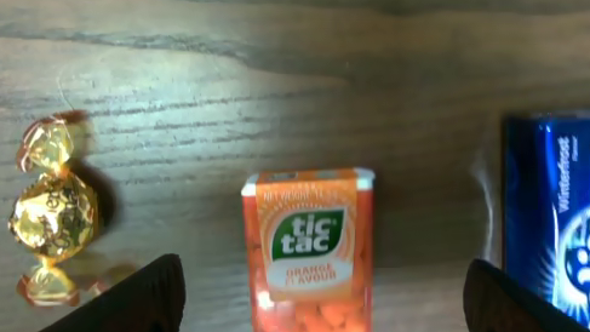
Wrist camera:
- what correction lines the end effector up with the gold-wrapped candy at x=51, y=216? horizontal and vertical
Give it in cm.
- 7.7 cm to the left; 0.5 cm up
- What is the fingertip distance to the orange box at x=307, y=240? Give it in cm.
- 1.7 cm
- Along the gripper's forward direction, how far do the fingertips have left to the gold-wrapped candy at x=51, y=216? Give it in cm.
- 1.5 cm
